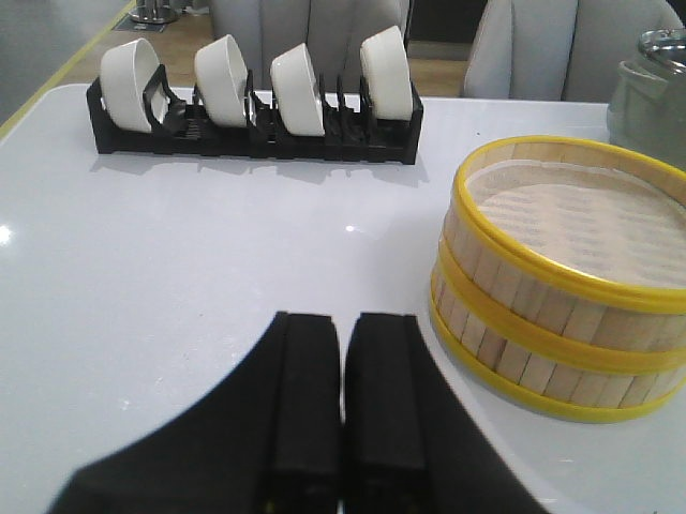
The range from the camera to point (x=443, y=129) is seventy-nine centimetres.
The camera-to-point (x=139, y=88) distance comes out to sixty-three centimetres.
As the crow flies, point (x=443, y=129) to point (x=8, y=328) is sixty centimetres.
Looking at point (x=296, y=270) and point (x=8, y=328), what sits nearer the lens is point (x=8, y=328).
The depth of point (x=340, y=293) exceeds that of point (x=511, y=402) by eight centimetres.
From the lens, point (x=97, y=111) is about sixty-three centimetres away.
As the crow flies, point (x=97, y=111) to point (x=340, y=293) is thirty-eight centimetres.
